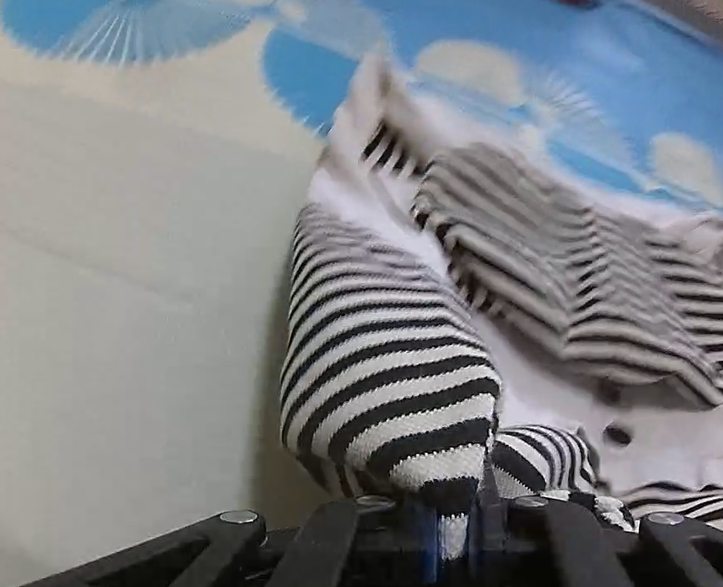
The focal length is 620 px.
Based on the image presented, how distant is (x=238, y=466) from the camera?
1.034 feet

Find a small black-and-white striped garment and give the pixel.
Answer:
(555,285)

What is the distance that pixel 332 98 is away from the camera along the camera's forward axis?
1.768 feet

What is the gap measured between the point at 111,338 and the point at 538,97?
53.4 cm

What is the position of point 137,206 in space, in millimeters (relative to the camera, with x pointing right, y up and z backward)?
(-156, 60, -405)

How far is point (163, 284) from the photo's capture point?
0.376 metres

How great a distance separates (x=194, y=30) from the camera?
54.5cm

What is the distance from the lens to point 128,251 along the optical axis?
1.254 feet

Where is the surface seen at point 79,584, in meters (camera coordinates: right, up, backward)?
(-0.038, -0.037, -0.069)

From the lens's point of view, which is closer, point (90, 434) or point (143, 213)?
point (90, 434)

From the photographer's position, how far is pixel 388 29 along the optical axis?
65.0 cm

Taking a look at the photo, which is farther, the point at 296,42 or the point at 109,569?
the point at 296,42

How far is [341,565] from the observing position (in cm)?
8.2

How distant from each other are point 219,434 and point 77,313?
0.115 metres

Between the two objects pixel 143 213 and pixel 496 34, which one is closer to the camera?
pixel 143 213

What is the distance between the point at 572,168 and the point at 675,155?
0.704 ft

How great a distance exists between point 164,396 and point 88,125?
9.36 inches

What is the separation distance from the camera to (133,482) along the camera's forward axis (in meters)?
0.293
